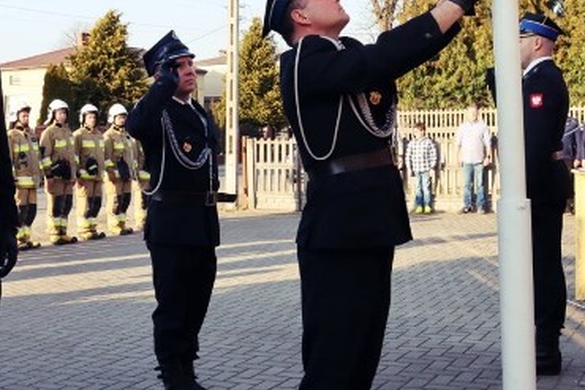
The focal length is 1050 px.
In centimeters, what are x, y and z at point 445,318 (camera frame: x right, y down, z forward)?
(125, 101, 880)

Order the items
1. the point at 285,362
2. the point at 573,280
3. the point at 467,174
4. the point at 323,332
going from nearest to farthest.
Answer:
the point at 323,332 → the point at 285,362 → the point at 573,280 → the point at 467,174

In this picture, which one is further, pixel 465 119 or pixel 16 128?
pixel 465 119

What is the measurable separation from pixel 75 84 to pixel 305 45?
138ft

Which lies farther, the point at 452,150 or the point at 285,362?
the point at 452,150

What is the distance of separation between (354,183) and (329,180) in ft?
0.33

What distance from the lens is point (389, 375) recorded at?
6.56 metres

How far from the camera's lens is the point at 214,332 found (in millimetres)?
8222

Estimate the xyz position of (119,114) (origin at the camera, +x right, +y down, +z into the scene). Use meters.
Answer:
(-2.97, -1.39, 17.78)

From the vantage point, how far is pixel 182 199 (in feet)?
19.0

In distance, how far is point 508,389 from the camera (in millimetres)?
3697

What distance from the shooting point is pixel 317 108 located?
3.97m

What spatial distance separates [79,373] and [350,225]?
134 inches

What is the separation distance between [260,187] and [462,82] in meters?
10.8

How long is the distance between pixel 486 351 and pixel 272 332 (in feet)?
5.68

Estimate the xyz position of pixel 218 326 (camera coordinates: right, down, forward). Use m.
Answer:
(-0.60, 1.06, 8.53)

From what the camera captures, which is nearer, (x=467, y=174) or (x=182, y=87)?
(x=182, y=87)

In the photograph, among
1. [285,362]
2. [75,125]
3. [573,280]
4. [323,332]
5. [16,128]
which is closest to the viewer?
[323,332]

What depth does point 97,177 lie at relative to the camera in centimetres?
1671

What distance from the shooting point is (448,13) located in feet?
11.7

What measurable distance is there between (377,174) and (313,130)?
0.29 m

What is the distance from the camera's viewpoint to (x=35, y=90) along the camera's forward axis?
248 ft

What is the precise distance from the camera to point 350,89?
3811 mm
